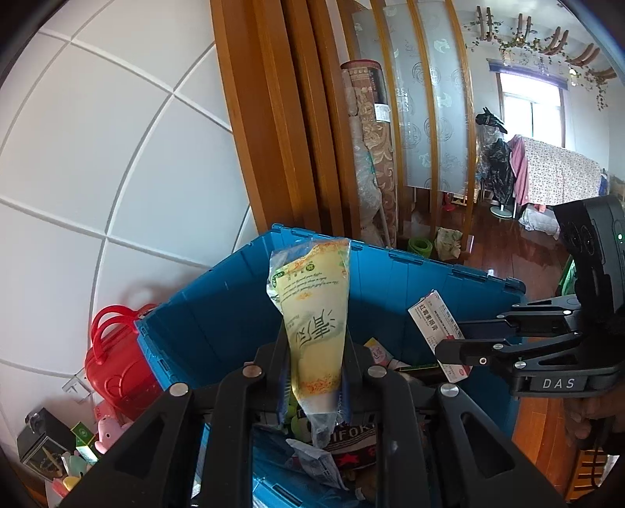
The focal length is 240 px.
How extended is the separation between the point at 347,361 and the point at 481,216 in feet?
12.113

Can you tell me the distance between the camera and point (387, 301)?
457 millimetres

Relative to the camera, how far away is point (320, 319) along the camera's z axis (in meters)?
0.093

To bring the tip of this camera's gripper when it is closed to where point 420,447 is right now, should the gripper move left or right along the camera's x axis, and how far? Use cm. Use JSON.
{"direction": "right", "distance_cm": 2.8}

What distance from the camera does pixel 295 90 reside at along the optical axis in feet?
1.930

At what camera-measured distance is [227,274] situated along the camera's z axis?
0.506 meters

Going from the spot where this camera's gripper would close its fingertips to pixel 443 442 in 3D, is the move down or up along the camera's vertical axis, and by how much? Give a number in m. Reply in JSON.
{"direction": "down", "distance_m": 0.017}

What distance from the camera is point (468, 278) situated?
332mm

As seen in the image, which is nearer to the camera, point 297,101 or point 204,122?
point 204,122

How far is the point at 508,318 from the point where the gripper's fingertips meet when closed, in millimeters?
155

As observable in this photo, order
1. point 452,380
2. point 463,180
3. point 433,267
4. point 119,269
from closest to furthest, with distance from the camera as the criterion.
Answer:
point 452,380
point 433,267
point 119,269
point 463,180

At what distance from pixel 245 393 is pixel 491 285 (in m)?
0.392

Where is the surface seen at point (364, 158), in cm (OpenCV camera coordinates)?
(23.7, -48.4, 99.4)

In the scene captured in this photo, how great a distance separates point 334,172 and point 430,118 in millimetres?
676

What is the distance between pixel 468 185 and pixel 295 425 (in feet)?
4.344

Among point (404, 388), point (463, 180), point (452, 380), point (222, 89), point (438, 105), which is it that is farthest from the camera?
point (463, 180)

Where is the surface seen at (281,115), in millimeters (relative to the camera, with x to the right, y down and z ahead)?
(-90, -436, 598)

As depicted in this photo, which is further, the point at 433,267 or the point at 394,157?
the point at 394,157

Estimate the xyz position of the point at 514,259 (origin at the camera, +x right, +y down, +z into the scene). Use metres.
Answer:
(2.199, -0.059, 1.925)

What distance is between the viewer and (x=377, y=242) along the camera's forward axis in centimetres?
119.3

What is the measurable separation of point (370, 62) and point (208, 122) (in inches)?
31.92

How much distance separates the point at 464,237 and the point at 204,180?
4.287 ft

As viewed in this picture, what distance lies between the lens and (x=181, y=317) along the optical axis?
431mm

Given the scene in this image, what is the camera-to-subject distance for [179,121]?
0.496 meters

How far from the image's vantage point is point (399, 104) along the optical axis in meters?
1.037

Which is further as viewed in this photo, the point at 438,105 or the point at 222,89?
the point at 438,105

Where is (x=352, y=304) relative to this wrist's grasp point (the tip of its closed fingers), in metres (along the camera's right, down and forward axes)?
(0.089, 0.052, 0.394)
